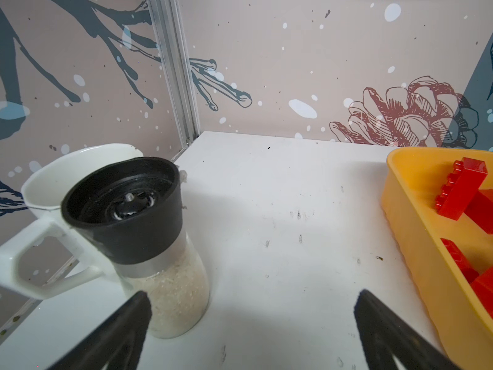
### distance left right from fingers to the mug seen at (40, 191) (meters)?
0.163 m to the left

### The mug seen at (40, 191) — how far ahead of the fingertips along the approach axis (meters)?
Approximately 0.082 m

